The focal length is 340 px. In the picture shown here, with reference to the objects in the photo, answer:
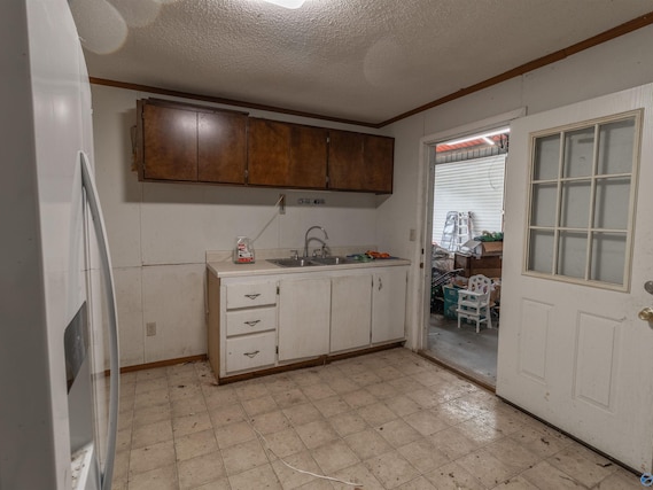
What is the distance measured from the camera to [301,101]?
3.16 metres

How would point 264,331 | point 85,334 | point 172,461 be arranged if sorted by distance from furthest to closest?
point 264,331 → point 172,461 → point 85,334

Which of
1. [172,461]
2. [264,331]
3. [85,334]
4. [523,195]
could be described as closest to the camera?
[85,334]

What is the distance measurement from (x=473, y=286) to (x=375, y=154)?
7.08 ft

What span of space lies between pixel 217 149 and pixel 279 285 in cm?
126

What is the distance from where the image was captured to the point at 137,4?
172cm

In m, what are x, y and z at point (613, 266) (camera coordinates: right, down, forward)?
(1.66, 0.13, 2.00)

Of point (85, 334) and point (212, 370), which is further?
point (212, 370)

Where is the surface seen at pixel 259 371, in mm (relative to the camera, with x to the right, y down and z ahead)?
(-569, 1075, 2886)

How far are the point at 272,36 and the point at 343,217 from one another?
6.93ft

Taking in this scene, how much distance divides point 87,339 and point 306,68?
2294mm

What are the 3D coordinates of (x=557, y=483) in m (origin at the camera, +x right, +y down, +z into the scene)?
(1.19, 1.24, 1.79)

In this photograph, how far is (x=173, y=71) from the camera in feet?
8.25

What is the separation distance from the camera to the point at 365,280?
3324 millimetres

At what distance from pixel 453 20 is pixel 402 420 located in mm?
2464

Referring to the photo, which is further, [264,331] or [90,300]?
[264,331]

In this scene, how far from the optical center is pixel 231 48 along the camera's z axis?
7.15 ft

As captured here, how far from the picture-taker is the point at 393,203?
3804 mm

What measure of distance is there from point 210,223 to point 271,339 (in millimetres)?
1209

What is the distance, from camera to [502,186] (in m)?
6.48

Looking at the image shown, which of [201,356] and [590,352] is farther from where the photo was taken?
[201,356]

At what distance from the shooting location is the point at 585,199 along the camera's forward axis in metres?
2.12

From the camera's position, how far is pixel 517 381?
2454 mm
